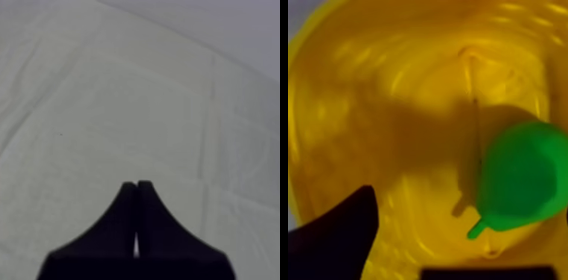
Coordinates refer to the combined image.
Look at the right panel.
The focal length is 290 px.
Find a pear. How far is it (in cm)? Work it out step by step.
Position in the image: (528, 175)
Edges: (520, 226), (541, 122)
Apparent size = √((541 - 520)² + (226 - 122)²) = 106 px
Physical size ≈ 7.3 cm
Depth = focal length × physical size / apparent size = 290 × 7.3 / 106 = 20.0 cm
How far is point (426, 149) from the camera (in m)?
0.21
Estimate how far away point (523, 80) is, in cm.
20.4
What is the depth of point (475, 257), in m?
0.23
